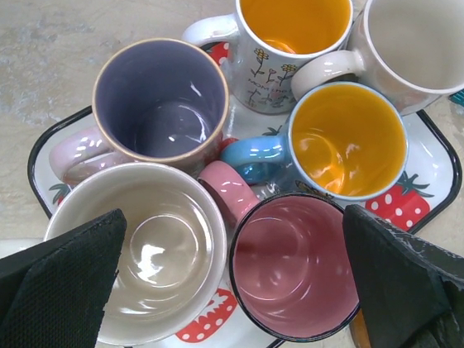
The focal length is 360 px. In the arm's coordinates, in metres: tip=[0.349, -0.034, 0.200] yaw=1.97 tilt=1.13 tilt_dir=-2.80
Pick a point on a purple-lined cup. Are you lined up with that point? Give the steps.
Purple-lined cup: at (160, 85)
Spot straight below the gripper: (228, 224)
Gap right in the picture ≈ -0.053 m
Gap up in the picture ≈ 0.117 m
Picture right, in the arm's axes = (cos(yaw), sin(yaw)) = (cos(1.97), sin(1.97)) = (-0.389, 0.921)
Picture up, in the arm's axes = (-sin(yaw), cos(yaw)) = (-0.921, -0.389)
Move = gap right · picture right + gap up · picture up = -0.053 · (-0.389, 0.921) + 0.117 · (-0.921, -0.389) = (-0.087, -0.094) m
Target = tip + move = (0.349, -0.034) + (-0.087, -0.094) = (0.262, -0.128) m
Distance to move = √((-0.087)² + (-0.094)²) = 0.128 m
Lined up (within 0.02 m)? 0.128 ≥ 0.02, so no
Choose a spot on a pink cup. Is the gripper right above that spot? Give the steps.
Pink cup: at (292, 282)
Spot straight below the gripper: (228, 224)
Gap right in the picture ≈ 0.065 m
Gap up in the picture ≈ -0.037 m
Picture right, in the arm's axes = (cos(yaw), sin(yaw)) = (cos(1.97), sin(1.97)) = (-0.389, 0.921)
Picture up, in the arm's axes = (-sin(yaw), cos(yaw)) = (-0.921, -0.389)
Move = gap right · picture right + gap up · picture up = 0.065 · (-0.389, 0.921) + (-0.037) · (-0.921, -0.389) = (0.009, 0.074) m
Target = tip + move = (0.349, -0.034) + (0.009, 0.074) = (0.358, 0.040) m
Distance to move = √(0.009² + 0.074²) = 0.075 m
Lined up (within 0.02 m)? 0.075 ≥ 0.02, so no
